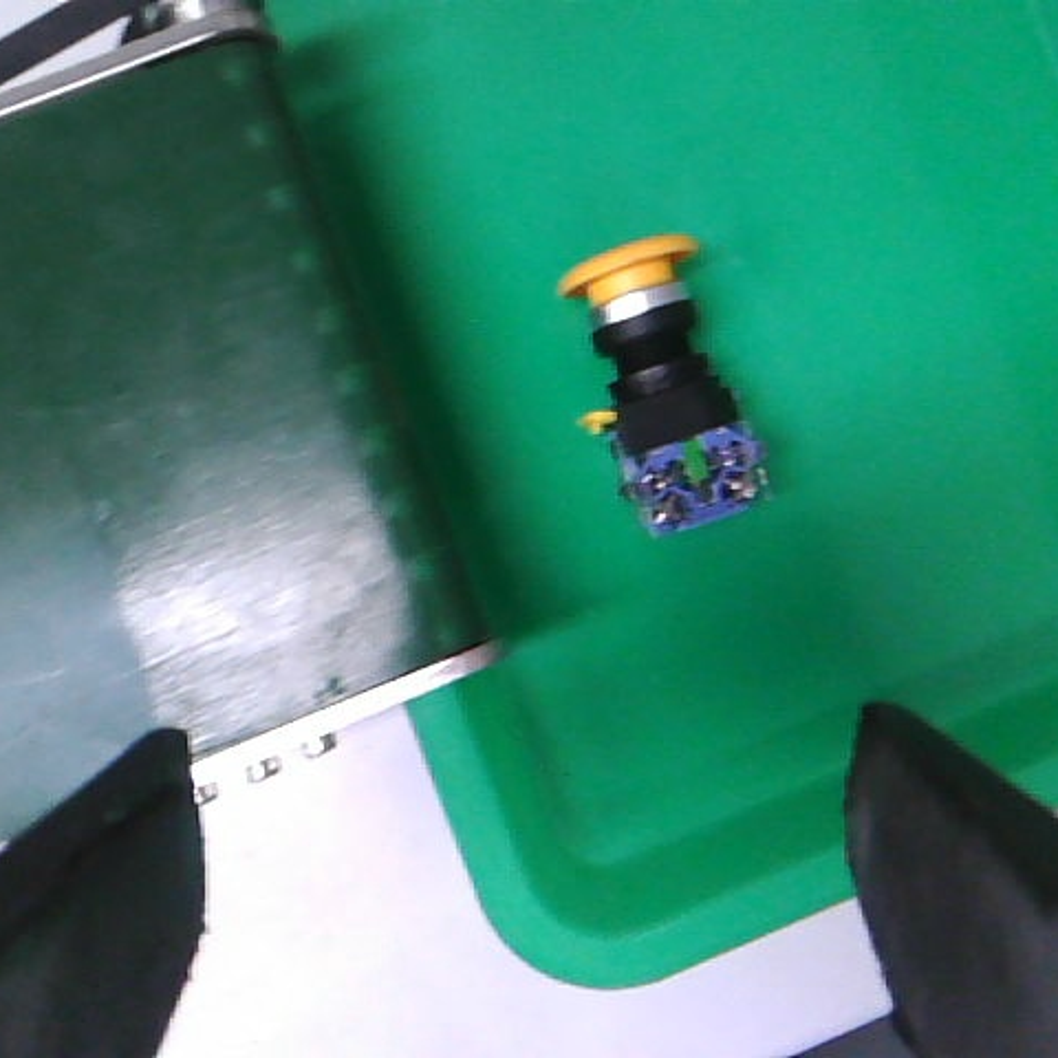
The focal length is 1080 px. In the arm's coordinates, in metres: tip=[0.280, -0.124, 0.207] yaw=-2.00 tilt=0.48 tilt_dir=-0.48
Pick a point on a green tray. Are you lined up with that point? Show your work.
Green tray: at (955, 210)
Going straight down, the gripper lands at: (523, 700)
Offset right in the image ≈ 0.129 m
Offset up in the image ≈ 0.138 m
Image right, in the arm's axes = (cos(yaw), sin(yaw)) = (cos(-2.00), sin(-2.00)) = (-0.416, -0.909)
Image up, in the arm's axes = (-sin(yaw), cos(yaw)) = (0.909, -0.416)
Move = offset right × image right + offset up × image up = 0.129 × (-0.416, -0.909) + 0.138 × (0.909, -0.416) = (0.072, -0.175) m
Goal = tip + move = (0.280, -0.124) + (0.072, -0.175) = (0.352, -0.299) m
Distance to move = √(0.072² + (-0.175)²) = 0.189 m
Lined up (within 0.02 m)? 0.189 ≥ 0.02, so no
